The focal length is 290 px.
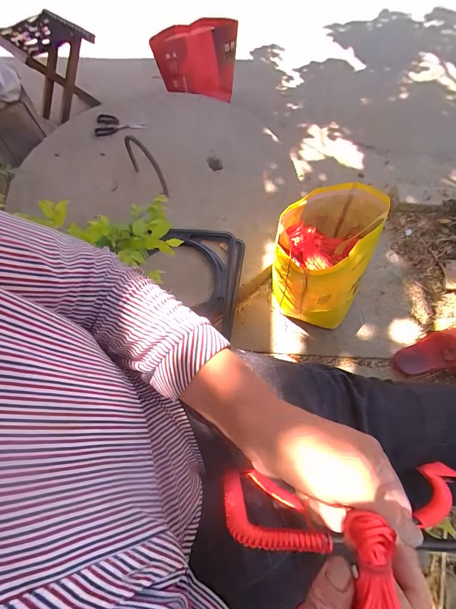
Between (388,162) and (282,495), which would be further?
(388,162)

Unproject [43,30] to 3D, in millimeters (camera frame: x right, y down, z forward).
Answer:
(-744, -1105, 1175)

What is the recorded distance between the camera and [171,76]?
1310 millimetres

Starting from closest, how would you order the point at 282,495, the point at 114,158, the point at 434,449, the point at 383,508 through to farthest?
the point at 383,508, the point at 282,495, the point at 434,449, the point at 114,158

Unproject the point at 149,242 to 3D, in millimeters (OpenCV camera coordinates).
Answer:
(-109, -86, 405)

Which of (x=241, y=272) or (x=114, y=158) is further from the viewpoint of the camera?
(x=114, y=158)

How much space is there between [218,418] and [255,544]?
13.0 centimetres

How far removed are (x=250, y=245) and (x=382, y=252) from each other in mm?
399

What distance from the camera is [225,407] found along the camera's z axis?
0.223 m

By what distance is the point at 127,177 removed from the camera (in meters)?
0.989

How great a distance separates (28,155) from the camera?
1.038 m

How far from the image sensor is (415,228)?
2.865 feet

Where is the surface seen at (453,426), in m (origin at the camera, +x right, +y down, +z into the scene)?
(0.327, 0.176, 0.423)

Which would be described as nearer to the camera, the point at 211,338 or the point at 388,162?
the point at 211,338

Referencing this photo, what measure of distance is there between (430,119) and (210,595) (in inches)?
64.73

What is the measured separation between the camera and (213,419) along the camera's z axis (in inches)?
9.69

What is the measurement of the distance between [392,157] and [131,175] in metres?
0.917

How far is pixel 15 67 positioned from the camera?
1.032 meters

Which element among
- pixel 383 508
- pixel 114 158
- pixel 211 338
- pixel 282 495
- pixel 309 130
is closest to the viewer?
pixel 383 508

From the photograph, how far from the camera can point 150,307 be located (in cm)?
25.9

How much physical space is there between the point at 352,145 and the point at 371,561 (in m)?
1.273

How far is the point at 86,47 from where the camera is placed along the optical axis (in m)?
1.821

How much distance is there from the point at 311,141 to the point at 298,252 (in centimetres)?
69.7
